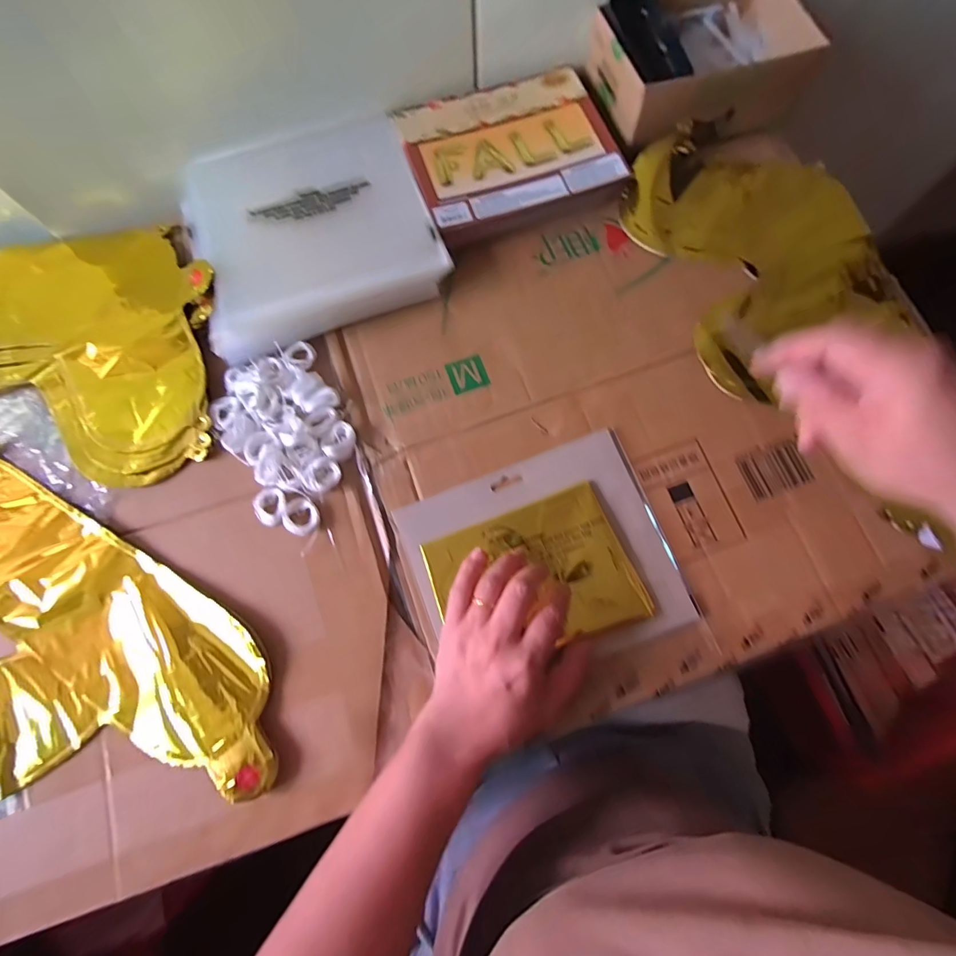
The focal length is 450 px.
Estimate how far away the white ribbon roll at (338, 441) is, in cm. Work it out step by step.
Edge pixels: (338, 420), (338, 462)
True span ≈ 3.6 cm
Span in pixels = 462 - 420 = 42 px
Distance = focal length · true span / span in pixels = 450 · 3.6 / 42 = 38.6 cm
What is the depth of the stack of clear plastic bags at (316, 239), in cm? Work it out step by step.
Edge pixels: (209, 341), (451, 257)
True span ≈ 24.4 cm
Span in pixels = √((451 - 209)² + (341 - 257)²) = 256 px
Distance = focal length · true span / span in pixels = 450 · 24.4 / 256 = 42.9 cm
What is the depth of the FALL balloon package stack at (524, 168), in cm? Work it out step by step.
Edge pixels: (417, 183), (604, 120)
True span ≈ 19.8 cm
Span in pixels = √((604 - 417)² + (183 - 120)²) = 197 px
Distance = focal length · true span / span in pixels = 450 · 19.8 / 197 = 45.2 cm
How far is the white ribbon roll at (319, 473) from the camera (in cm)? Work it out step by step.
Edge pixels: (302, 475), (341, 475)
True span ≈ 3.2 cm
Span in pixels = 341 - 302 = 39 px
Distance = focal length · true span / span in pixels = 450 · 3.2 / 39 = 36.9 cm
